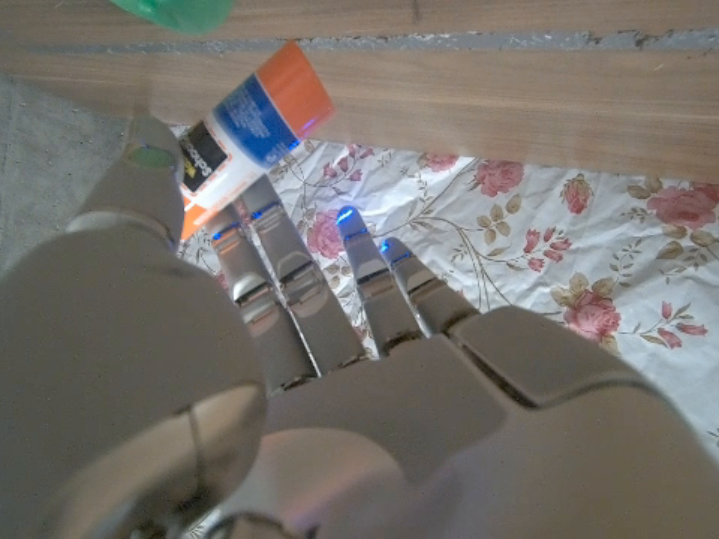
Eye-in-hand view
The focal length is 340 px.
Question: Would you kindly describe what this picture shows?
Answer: A grey robotic hand is near a white, blue and orange glue stick above a white floral cloth, with wooden boards and part of a green object behind.

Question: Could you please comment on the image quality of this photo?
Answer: The photo is somewhat soft and hazy, with the hand in shadow and brighter light on the cloth.

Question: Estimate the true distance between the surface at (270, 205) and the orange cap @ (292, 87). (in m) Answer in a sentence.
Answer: That's roughly 0.045 meters.

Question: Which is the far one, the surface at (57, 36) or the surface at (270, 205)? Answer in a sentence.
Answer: It's the surface at (57, 36).

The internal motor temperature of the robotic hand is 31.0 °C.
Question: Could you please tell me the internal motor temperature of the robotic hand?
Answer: 31.0 °C

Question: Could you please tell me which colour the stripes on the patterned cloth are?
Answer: The cloth isn't striped; it has pink flowers and leafy stems on a white background.

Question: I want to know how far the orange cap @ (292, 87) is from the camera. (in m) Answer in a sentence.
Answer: The camera is 0.108 meters from the orange cap @ (292, 87).

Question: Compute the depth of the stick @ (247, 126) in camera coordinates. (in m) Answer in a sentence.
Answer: The depth is 0.110 meters.

